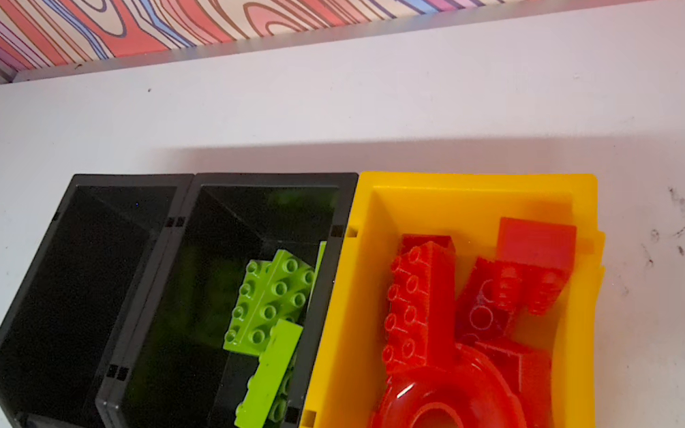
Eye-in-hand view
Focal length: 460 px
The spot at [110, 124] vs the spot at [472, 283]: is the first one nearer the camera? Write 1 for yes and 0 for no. 0
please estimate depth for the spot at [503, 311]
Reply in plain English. 0.243 m or so.
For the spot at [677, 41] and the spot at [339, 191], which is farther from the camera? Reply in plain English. The spot at [677, 41] sits farther back.
